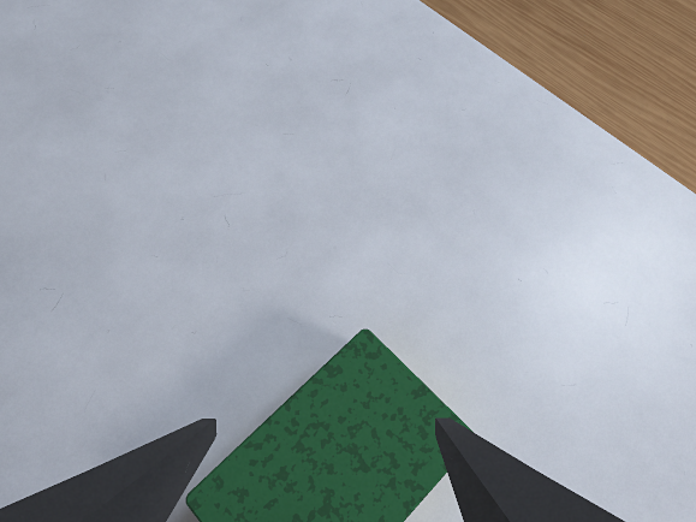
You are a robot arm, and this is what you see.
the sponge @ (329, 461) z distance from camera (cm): 21.4
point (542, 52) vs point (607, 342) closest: point (607, 342)
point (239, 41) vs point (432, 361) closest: point (432, 361)
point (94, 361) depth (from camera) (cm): 26.7
